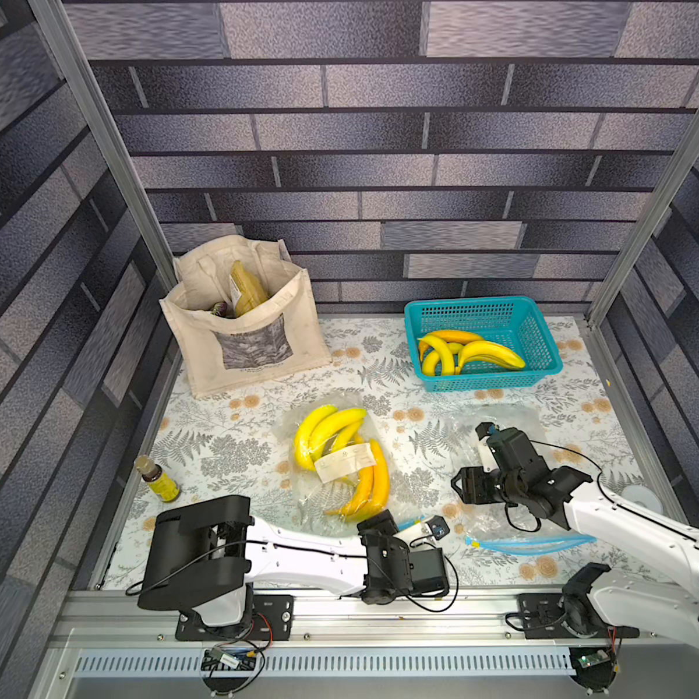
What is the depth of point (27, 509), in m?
0.681
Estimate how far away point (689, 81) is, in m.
0.807
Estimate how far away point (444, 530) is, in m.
0.713
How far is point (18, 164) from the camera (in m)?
0.655
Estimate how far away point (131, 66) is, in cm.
78.2
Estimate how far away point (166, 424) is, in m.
1.020
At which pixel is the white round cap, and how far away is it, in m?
(641, 494), 0.844 m
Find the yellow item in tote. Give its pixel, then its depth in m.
(253, 292), 0.957 m
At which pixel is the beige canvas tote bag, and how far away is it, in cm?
(285, 335), 98.7 cm
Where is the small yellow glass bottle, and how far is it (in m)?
(163, 484), 0.840 m
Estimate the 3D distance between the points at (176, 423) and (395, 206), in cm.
74.1
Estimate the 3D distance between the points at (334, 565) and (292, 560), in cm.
6.1
